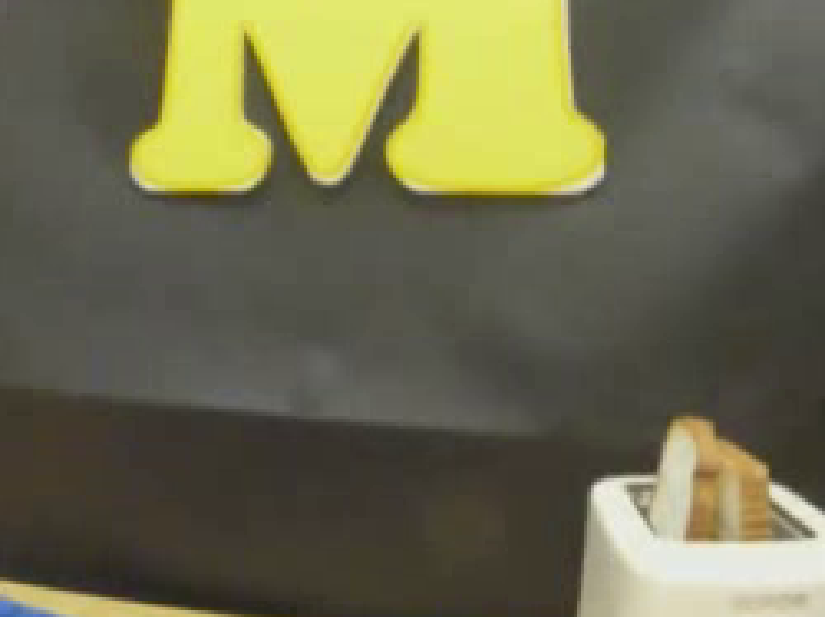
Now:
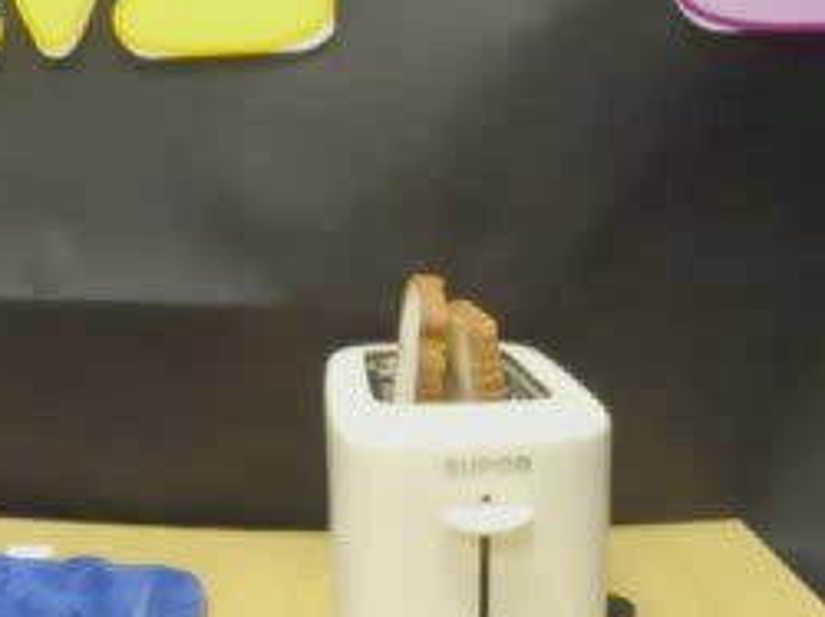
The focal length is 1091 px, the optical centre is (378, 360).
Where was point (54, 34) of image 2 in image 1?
[325, 162]
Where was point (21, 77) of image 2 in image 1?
[289, 200]
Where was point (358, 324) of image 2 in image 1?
[617, 456]
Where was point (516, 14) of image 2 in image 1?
[778, 167]
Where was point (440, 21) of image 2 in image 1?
[704, 170]
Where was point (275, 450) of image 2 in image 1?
[517, 565]
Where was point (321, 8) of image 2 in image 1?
[592, 153]
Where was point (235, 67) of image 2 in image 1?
[506, 205]
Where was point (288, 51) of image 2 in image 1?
[559, 193]
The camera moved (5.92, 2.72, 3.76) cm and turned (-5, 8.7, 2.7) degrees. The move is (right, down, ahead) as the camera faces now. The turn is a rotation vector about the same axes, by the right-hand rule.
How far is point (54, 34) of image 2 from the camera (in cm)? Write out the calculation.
Match in image 1: (325, 162)
Lens distortion: too large to triangulate
Depth by eye ~ 66.1 cm
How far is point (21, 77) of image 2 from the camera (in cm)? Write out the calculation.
Match in image 1: (289, 200)
Lens distortion: too large to triangulate
Depth by eye ~ 67.0 cm
